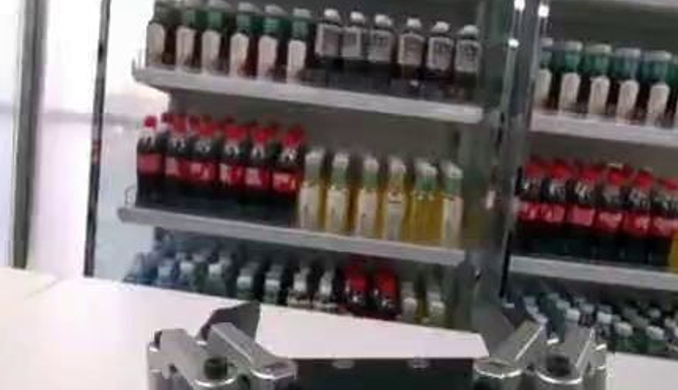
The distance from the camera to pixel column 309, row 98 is 1.30m.
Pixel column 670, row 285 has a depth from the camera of 1.30m.
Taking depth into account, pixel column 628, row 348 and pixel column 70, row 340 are 1.32m apart.
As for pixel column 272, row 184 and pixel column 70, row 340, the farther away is pixel column 272, row 184.
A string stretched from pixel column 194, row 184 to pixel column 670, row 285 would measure 1.24m.
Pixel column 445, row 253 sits 1.31m from the camera.
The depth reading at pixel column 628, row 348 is 1.32m.
